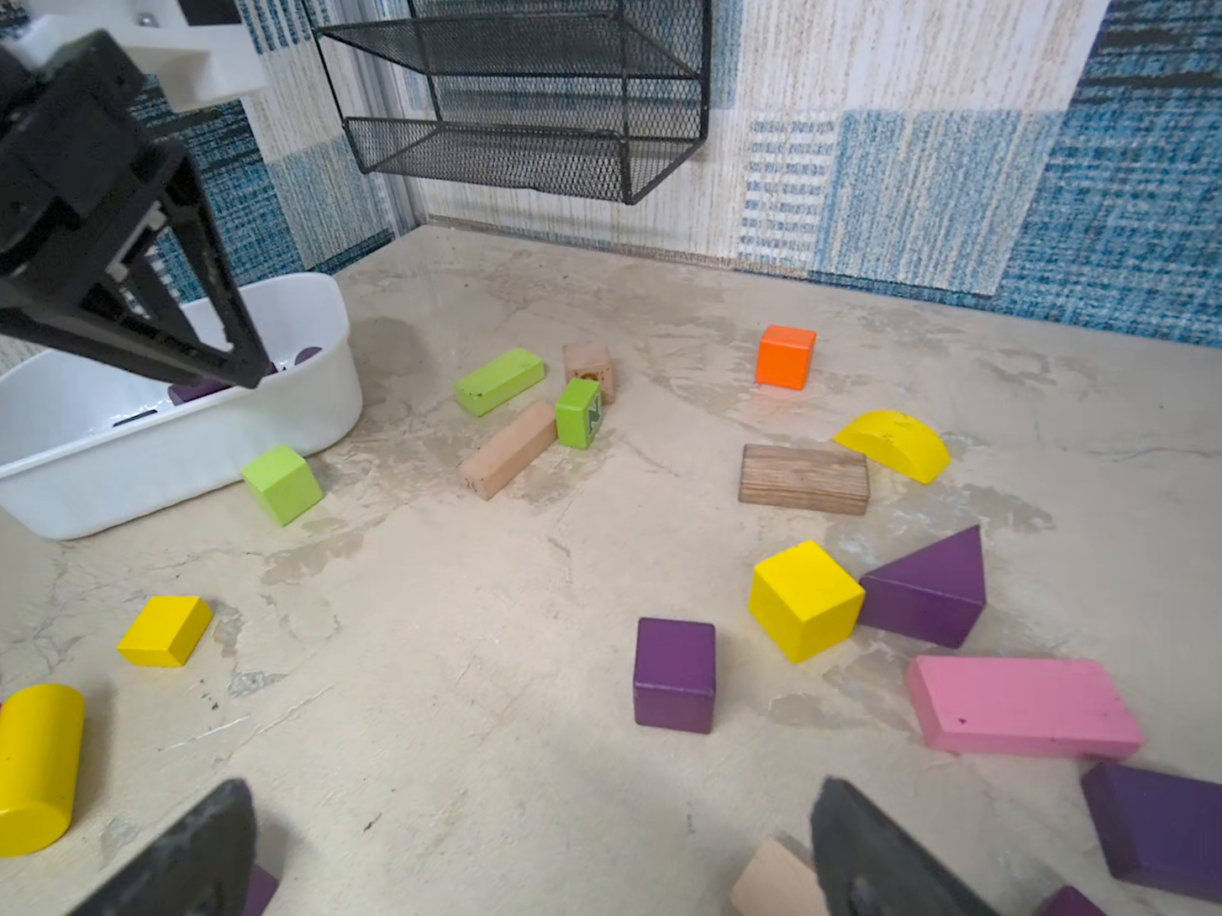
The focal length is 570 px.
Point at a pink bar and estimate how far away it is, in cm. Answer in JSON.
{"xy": [1021, 708], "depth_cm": 19.8}
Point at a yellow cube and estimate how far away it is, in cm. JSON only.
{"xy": [807, 602], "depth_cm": 22.3}
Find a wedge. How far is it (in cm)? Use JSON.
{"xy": [929, 590], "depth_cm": 21.9}
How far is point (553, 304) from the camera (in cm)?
49.7
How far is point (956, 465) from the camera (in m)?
0.300
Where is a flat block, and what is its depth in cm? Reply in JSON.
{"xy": [1172, 829], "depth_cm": 16.9}
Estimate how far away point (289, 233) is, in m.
0.653
